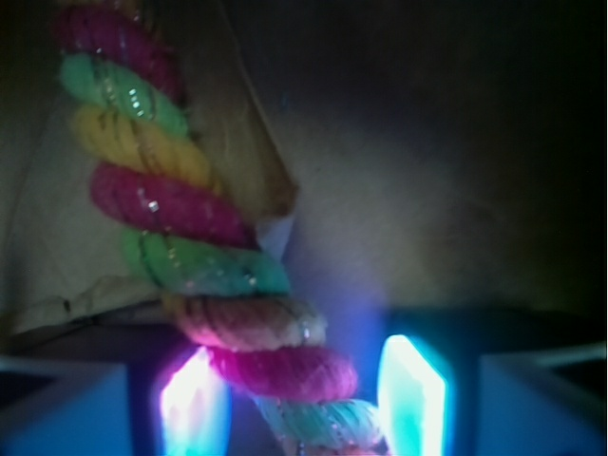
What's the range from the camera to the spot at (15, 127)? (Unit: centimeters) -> 5.8 cm.
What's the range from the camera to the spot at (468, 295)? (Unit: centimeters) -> 6.1 cm.
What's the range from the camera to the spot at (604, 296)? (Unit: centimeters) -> 5.7 cm.
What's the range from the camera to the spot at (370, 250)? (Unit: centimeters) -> 6.1 cm.
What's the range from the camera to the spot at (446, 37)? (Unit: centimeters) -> 5.7 cm.
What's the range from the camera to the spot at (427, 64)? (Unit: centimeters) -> 5.8 cm.
